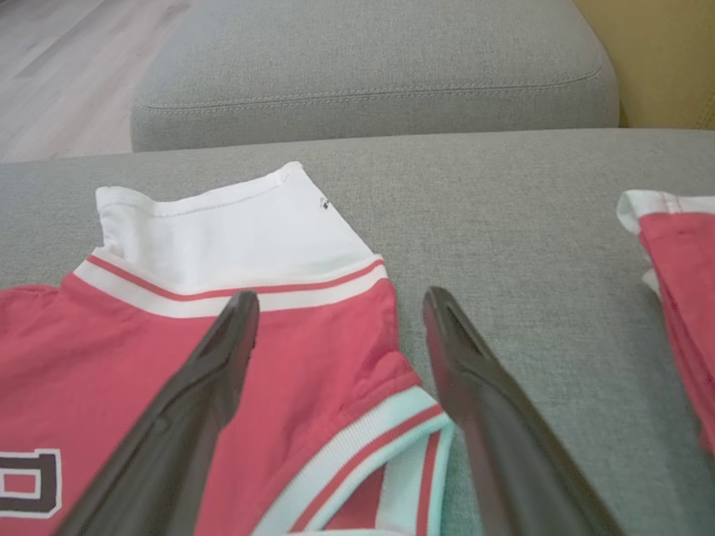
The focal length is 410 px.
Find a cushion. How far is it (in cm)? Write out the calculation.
Location: (351, 37)
Edges: (165, 45), (586, 23)
Span in pixels = sqrt((586 - 165)**2 + (45 - 23)**2) = 422 px
Physical span ~ 48.9 cm
Depth = focal length * physical span / span in pixels = 410 * 48.9 / 422 = 47.5 cm
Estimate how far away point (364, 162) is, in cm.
27.7
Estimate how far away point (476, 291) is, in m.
0.19
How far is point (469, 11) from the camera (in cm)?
44.2
